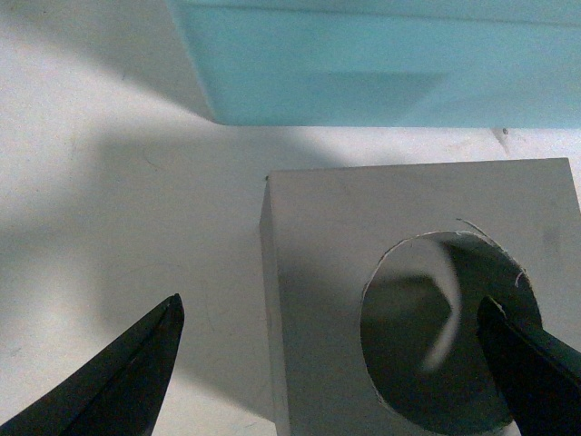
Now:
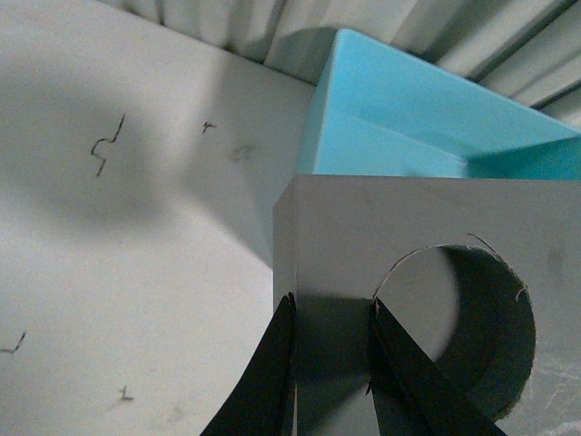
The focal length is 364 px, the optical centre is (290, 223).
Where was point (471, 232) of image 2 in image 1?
moved
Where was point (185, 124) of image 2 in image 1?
out of view
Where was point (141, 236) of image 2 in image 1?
out of view
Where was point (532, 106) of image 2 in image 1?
out of view
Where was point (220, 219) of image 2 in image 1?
[82, 49]
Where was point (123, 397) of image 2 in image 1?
out of view
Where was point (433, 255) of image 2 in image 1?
moved
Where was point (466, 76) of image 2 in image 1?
out of view
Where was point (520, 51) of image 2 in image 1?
out of view
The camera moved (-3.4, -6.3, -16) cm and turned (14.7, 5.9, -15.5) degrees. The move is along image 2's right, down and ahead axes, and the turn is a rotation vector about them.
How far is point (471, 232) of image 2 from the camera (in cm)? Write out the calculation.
In image 1: it moved, so can't triangulate
Depth by eye ~ 10.0 cm
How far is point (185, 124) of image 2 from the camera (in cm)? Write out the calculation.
In image 1: out of view, so can't triangulate
Depth by eye ~ 37.6 cm
